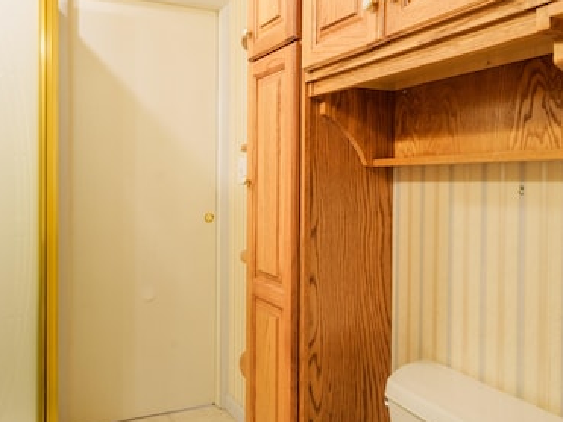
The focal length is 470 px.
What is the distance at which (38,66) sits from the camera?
161cm

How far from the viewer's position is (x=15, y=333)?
4.87 ft

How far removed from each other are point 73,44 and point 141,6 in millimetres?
392

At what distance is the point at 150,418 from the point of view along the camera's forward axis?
2283 millimetres

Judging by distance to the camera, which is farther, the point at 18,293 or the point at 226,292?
the point at 226,292

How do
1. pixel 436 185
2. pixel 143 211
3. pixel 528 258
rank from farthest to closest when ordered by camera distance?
pixel 143 211 → pixel 436 185 → pixel 528 258

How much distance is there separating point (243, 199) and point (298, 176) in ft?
3.25

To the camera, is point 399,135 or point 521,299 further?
point 399,135

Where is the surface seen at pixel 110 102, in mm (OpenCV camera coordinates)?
(-824, -519, 2178)

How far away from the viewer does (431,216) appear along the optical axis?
136 cm

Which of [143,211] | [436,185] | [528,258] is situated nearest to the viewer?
[528,258]

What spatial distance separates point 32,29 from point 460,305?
1.63m

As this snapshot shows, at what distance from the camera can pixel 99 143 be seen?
7.05 feet

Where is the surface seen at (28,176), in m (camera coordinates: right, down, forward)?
(-0.89, -0.12, 1.54)

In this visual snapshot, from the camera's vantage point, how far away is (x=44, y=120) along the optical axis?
1.62 m

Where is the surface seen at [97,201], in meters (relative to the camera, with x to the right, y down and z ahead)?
(-0.88, -0.05, 2.15)

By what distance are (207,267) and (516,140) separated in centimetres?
162

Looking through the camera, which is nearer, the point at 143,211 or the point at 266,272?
the point at 266,272

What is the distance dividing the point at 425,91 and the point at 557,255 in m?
0.54

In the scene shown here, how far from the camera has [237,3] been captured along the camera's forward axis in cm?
235

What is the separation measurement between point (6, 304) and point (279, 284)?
91 centimetres

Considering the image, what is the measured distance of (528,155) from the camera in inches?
40.6

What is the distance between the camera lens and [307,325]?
131 centimetres
